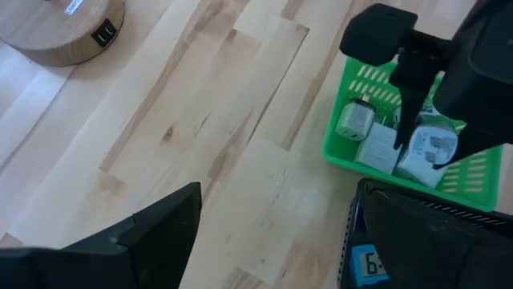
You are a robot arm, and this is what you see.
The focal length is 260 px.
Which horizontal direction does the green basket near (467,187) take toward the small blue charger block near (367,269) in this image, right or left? Left.
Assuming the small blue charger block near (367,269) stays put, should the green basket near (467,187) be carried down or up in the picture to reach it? Down.
